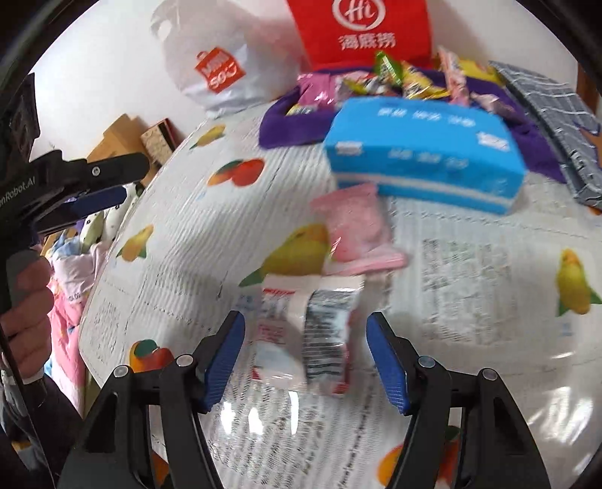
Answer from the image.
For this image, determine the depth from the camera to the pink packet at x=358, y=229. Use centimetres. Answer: about 15.2 cm
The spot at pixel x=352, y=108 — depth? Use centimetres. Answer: about 16.6 cm
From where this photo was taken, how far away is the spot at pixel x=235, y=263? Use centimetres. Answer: about 18.8 cm
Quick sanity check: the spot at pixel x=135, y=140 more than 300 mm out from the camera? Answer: yep
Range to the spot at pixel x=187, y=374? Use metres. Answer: about 0.064 m
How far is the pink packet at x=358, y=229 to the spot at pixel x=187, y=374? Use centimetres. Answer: about 13.0 cm
